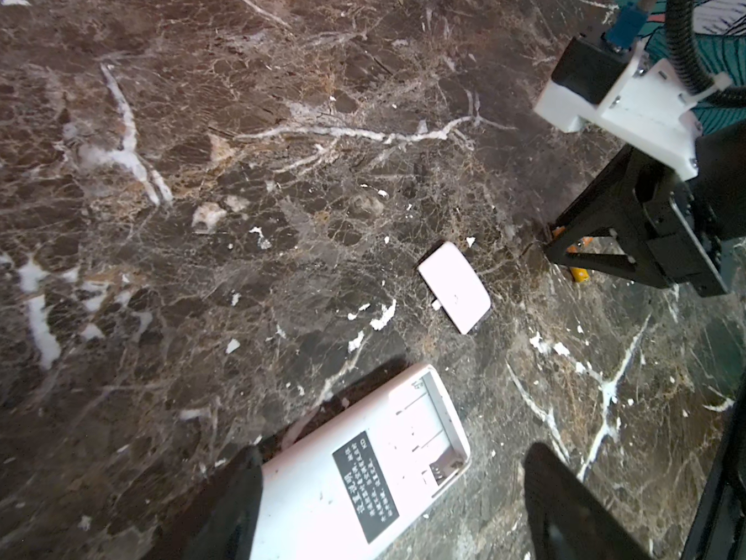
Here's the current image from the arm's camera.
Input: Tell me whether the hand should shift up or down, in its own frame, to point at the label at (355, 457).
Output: Down.
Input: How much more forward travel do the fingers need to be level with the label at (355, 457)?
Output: 4.6 cm.
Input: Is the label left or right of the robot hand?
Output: Left.
